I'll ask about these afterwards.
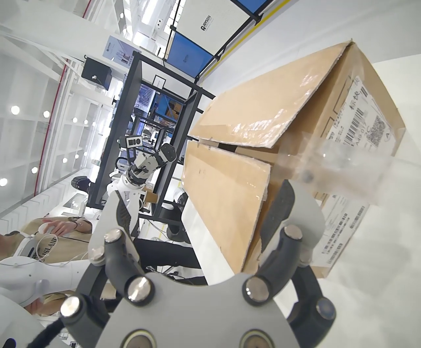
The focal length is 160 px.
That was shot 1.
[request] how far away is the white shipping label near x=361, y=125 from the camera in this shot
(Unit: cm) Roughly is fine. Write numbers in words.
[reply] fourteen centimetres
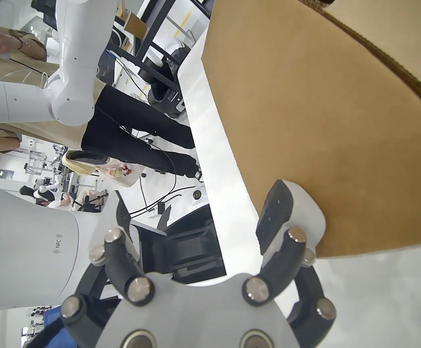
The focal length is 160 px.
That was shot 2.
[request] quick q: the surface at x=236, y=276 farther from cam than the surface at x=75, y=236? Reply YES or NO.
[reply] NO
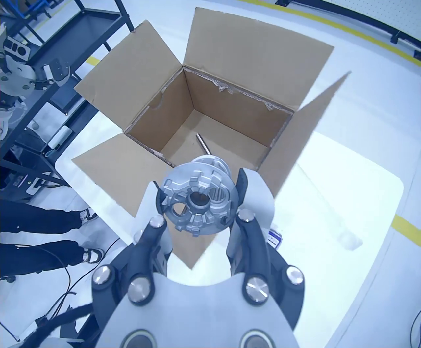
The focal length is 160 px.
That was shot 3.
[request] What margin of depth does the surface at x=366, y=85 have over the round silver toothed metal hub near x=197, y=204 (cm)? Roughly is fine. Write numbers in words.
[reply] one hundred six centimetres
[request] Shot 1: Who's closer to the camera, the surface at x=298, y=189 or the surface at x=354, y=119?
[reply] the surface at x=298, y=189
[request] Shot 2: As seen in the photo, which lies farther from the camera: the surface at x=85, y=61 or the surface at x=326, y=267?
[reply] the surface at x=85, y=61
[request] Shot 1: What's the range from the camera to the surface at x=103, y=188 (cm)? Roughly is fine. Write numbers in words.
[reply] eighty-nine centimetres
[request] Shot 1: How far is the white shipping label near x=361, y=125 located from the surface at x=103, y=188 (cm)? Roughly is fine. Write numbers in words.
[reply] one hundred five centimetres
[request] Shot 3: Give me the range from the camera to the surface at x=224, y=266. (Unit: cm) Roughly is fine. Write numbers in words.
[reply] forty centimetres
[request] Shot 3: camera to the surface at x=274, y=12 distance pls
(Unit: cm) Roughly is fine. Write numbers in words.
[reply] one hundred fifty-seven centimetres
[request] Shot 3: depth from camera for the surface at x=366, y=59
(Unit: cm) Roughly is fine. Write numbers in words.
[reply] one hundred twenty-five centimetres
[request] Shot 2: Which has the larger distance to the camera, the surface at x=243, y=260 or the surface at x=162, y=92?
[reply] the surface at x=162, y=92
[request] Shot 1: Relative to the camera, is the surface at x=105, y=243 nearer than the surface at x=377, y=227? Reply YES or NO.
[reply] YES
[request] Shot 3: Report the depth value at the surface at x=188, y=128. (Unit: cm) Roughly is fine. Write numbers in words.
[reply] fifty-two centimetres
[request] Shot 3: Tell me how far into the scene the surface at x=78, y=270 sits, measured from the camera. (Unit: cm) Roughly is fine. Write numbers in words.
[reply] one hundred two centimetres
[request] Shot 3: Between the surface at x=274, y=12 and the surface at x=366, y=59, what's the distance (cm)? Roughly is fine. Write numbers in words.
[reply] one hundred six centimetres
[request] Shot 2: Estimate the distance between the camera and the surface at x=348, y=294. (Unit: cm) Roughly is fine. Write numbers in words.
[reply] sixteen centimetres
